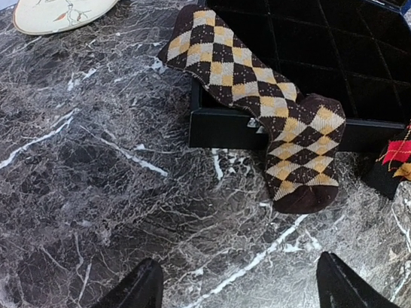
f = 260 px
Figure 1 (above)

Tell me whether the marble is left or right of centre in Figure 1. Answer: left
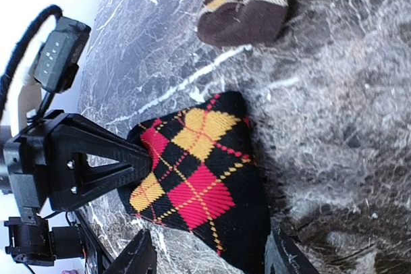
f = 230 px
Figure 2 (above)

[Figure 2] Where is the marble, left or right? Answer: right
